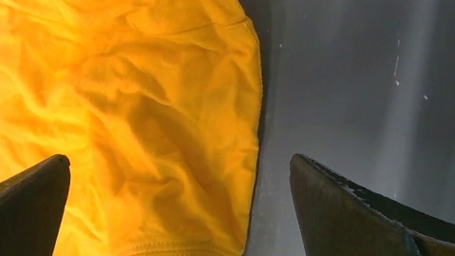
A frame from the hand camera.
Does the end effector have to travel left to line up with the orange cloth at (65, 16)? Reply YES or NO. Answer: YES
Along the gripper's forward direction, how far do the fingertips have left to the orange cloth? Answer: 0.082 m
